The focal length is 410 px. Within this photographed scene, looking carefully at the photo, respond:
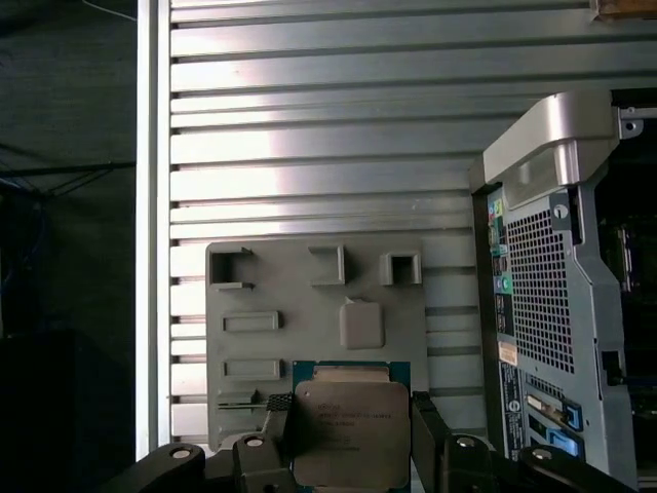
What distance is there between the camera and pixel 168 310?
1.367 ft

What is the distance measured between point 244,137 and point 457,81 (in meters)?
0.232

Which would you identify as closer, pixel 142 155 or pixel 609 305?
pixel 609 305

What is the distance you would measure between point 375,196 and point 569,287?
0.682 ft

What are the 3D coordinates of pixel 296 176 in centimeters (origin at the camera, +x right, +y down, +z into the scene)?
(-3.1, -7.8, 42.5)

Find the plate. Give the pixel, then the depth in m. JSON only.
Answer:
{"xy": [308, 309], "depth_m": 0.405}

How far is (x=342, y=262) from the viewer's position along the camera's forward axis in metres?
0.369

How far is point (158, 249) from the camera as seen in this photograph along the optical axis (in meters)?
0.422

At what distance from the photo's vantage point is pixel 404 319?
40.2 cm

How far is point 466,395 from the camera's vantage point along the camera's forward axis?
399mm

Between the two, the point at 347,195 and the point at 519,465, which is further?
the point at 347,195

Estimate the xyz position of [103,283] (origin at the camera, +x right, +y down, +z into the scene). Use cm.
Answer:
(-69.3, 10.3, 125.6)

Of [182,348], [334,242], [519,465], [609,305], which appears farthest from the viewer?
[182,348]

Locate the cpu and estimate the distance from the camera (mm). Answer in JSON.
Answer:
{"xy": [348, 438], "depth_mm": 149}

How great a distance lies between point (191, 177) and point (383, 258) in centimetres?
21.8

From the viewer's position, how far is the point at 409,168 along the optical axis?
1.381ft

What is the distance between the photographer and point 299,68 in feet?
1.428

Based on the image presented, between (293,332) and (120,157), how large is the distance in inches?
46.15

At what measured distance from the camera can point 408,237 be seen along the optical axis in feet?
1.350
